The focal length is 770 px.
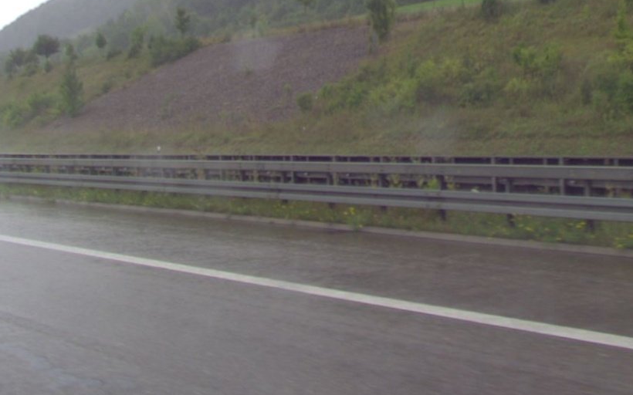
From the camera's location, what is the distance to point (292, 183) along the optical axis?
17.5 meters

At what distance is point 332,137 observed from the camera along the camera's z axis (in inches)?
1854

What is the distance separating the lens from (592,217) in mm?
10573

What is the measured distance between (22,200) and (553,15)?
38.6 meters

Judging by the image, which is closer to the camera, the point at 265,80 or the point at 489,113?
the point at 489,113

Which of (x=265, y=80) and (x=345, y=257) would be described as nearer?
(x=345, y=257)

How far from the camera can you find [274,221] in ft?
50.1

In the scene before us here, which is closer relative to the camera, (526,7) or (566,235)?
(566,235)

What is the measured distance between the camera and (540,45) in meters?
47.7

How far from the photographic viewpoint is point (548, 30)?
49718 mm

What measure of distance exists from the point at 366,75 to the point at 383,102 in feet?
28.8

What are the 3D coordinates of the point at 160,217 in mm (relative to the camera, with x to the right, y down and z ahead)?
(-3621, 446, 18254)

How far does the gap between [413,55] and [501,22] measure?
271 inches

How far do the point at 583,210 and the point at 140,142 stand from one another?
5714 centimetres

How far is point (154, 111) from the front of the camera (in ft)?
246

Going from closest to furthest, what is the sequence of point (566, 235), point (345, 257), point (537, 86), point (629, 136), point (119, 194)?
point (566, 235)
point (345, 257)
point (119, 194)
point (629, 136)
point (537, 86)

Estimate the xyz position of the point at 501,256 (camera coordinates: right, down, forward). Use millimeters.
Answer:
(2830, 879, 11728)

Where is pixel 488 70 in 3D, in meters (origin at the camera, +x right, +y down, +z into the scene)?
(10.06, -7.18, 44.06)

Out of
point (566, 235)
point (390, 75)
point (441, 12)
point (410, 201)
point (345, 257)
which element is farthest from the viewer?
point (441, 12)

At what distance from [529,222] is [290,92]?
51.1 meters

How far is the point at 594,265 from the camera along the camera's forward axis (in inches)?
421

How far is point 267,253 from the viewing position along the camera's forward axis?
50.8 feet

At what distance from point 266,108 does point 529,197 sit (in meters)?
49.8
